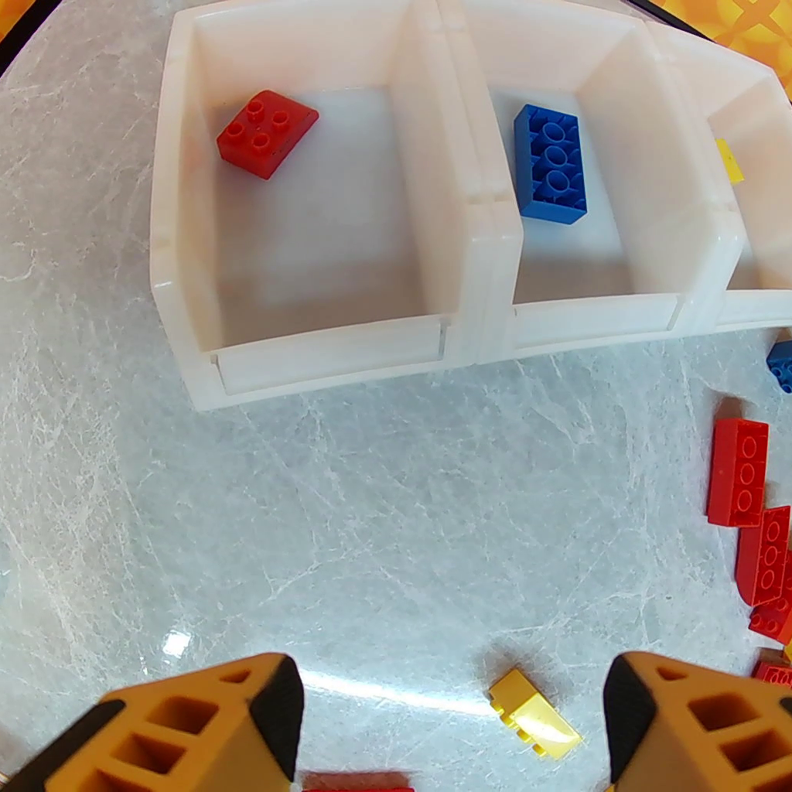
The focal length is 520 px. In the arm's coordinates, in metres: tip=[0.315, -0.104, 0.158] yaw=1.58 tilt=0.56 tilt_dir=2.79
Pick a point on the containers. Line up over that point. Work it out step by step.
Containers: pixel (481, 232)
Where the gripper would land: (345, 529)
Offset right in the image ≈ 0.040 m
Offset up in the image ≈ 0.115 m
Image right, in the arm's axes = (cos(yaw), sin(yaw)) = (cos(1.58), sin(1.58)) = (-0.009, 1.000)
Image up, in the arm's axes = (-sin(yaw), cos(yaw)) = (-1.000, -0.009)
Move = offset right * image right + offset up * image up = 0.040 * (-0.009, 1.000) + 0.115 * (-1.000, -0.009) = (-0.115, 0.039) m
Goal = tip + move = (0.315, -0.104) + (-0.115, 0.039) = (0.200, -0.065) m
Length of the move = sqrt((-0.115)^2 + 0.039^2) = 0.121 m
Already lined up (within 0.02 m)? 0.121 >= 0.02, so no
